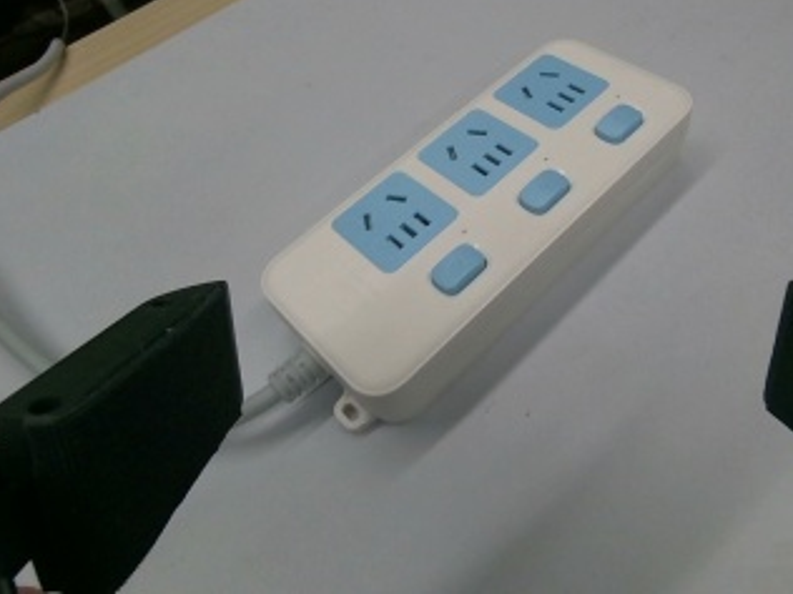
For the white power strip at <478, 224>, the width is 0.075 m.
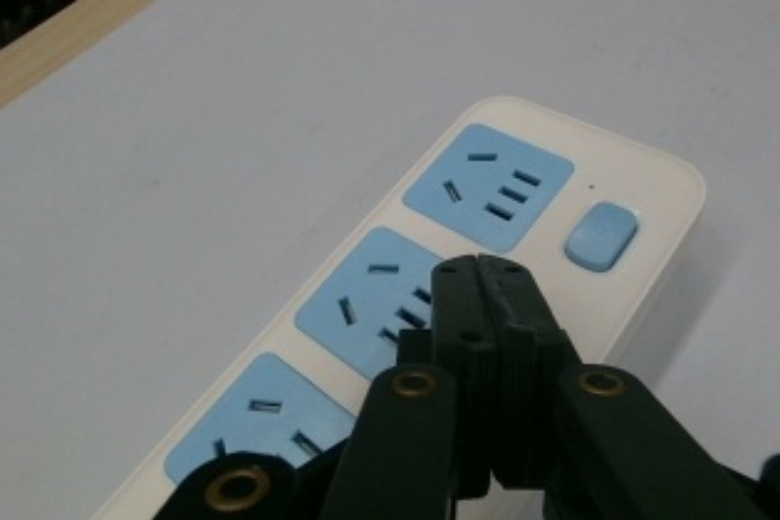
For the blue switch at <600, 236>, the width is 0.012 m.
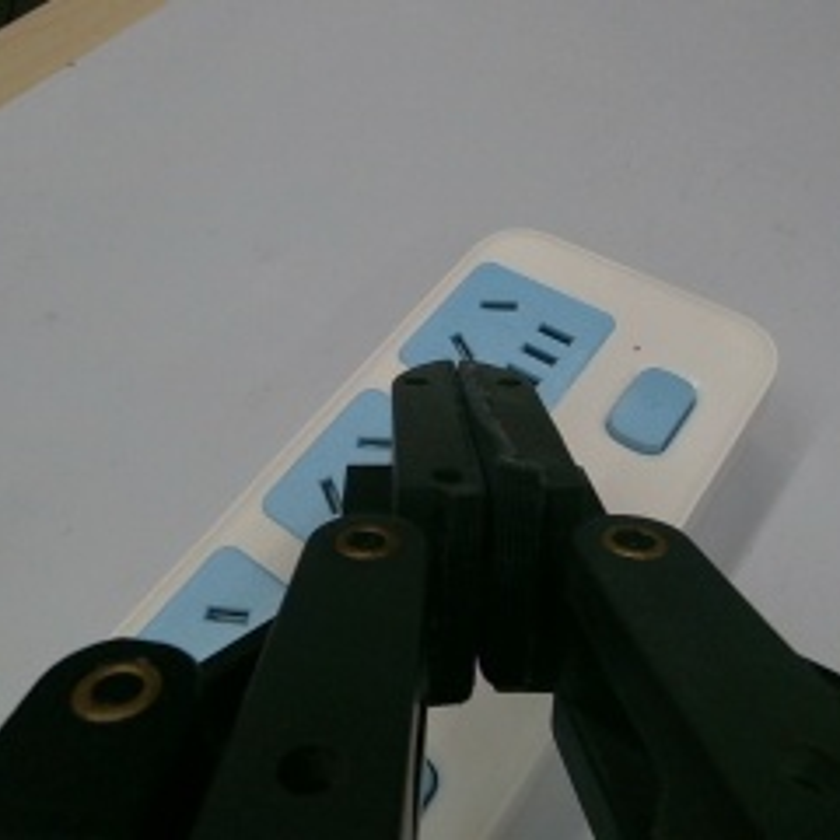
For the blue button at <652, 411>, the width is 0.012 m.
